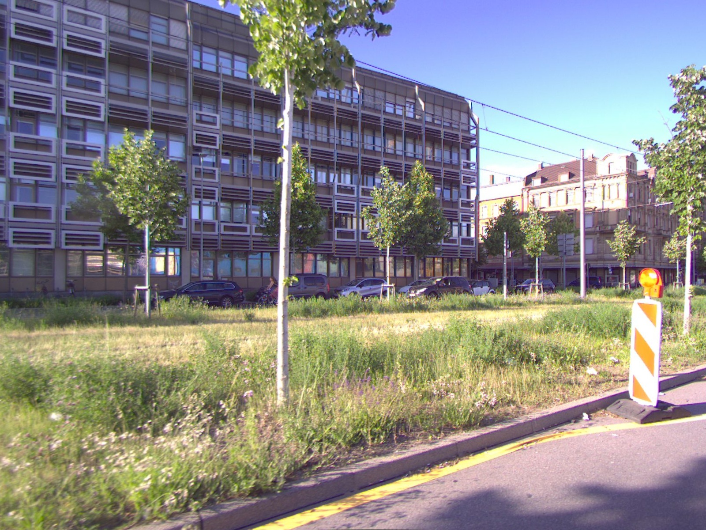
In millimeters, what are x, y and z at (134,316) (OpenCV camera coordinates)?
(-6535, 1483, 13426)

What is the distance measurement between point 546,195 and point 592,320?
67.8 meters

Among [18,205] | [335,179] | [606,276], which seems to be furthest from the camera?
[606,276]

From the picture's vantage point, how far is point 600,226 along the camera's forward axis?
62.9 meters

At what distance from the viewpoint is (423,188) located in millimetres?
34041

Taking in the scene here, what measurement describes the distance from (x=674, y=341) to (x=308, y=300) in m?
10.6

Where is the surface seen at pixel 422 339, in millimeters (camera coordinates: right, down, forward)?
(1165, 1187, 7150)

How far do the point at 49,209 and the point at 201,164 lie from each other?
10566 millimetres

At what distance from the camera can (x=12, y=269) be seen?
28.2m

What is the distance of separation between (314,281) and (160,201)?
12727mm

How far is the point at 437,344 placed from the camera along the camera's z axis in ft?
23.4

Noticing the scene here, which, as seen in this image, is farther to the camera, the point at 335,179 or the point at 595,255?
the point at 595,255

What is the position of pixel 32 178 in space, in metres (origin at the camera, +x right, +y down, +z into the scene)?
(-20.16, -5.26, 28.68)

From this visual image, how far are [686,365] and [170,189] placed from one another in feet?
46.5

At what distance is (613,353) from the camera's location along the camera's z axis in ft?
22.6

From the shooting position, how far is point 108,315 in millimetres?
13096

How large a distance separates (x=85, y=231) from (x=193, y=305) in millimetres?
19966

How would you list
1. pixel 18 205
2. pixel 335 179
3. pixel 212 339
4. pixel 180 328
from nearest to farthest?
pixel 212 339, pixel 180 328, pixel 18 205, pixel 335 179

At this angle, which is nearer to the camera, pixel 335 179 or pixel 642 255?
pixel 335 179

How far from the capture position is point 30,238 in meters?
28.6

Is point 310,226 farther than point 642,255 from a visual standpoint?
No

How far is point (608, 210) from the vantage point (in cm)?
6320

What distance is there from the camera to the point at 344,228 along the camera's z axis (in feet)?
137
